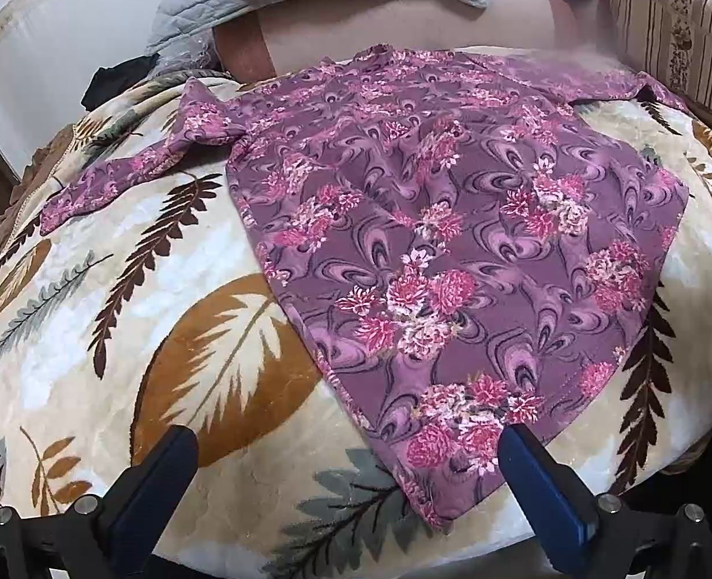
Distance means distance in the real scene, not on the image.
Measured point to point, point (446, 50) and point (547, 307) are 59.8 centimeters apart.
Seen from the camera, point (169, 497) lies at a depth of 7.7 centimeters.
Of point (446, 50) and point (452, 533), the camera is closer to point (452, 533).
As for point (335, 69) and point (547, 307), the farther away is point (335, 69).
